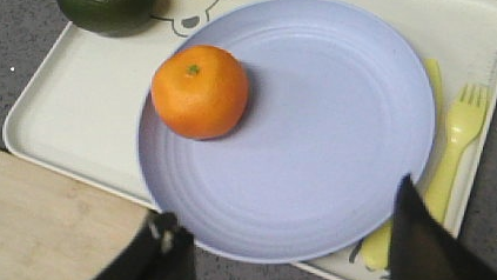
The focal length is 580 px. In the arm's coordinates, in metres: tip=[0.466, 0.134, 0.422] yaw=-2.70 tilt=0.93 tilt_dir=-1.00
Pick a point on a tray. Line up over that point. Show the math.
Tray: at (72, 122)
Spot straight below the gripper: below the picture
Gap right in the picture ≈ -0.232 m
Gap up in the picture ≈ 0.207 m
Picture right, in the arm's axes = (cos(yaw), sin(yaw)) = (cos(-2.70), sin(-2.70)) = (-0.904, -0.427)
Picture up, in the arm's axes = (-sin(yaw), cos(yaw)) = (0.427, -0.904)
Move = gap right * picture right + gap up * picture up = -0.232 * (-0.904, -0.427) + 0.207 * (0.427, -0.904) = (0.298, -0.088) m
Target = tip + move = (0.466, 0.134) + (0.298, -0.088) = (0.764, 0.046) m
Distance to move = sqrt(0.298^2 + (-0.088)^2) = 0.311 m
Already lined up (within 0.02 m)? 0.311 >= 0.02, so no
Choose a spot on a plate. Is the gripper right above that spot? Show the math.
Plate: at (301, 181)
Spot straight below the gripper: below the picture
Gap right in the picture ≈ -0.040 m
Gap up in the picture ≈ 0.138 m
Picture right, in the arm's axes = (cos(yaw), sin(yaw)) = (cos(-2.70), sin(-2.70)) = (-0.904, -0.427)
Picture up, in the arm's axes = (-sin(yaw), cos(yaw)) = (0.427, -0.904)
Move = gap right * picture right + gap up * picture up = -0.040 * (-0.904, -0.427) + 0.138 * (0.427, -0.904) = (0.095, -0.108) m
Target = tip + move = (0.466, 0.134) + (0.095, -0.108) = (0.561, 0.026) m
Distance to move = sqrt(0.095^2 + (-0.108)^2) = 0.144 m
Lined up (within 0.02 m)? 0.144 >= 0.02, so no
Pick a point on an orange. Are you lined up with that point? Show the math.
Orange: at (200, 87)
Spot straight below the gripper: below the picture
Gap right in the picture ≈ -0.099 m
Gap up in the picture ≈ 0.187 m
Picture right, in the arm's axes = (cos(yaw), sin(yaw)) = (cos(-2.70), sin(-2.70)) = (-0.904, -0.427)
Picture up, in the arm's axes = (-sin(yaw), cos(yaw)) = (0.427, -0.904)
Move = gap right * picture right + gap up * picture up = -0.099 * (-0.904, -0.427) + 0.187 * (0.427, -0.904) = (0.169, -0.127) m
Target = tip + move = (0.466, 0.134) + (0.169, -0.127) = (0.635, 0.007) m
Distance to move = sqrt(0.169^2 + (-0.127)^2) = 0.211 m
Lined up (within 0.02 m)? 0.211 >= 0.02, so no
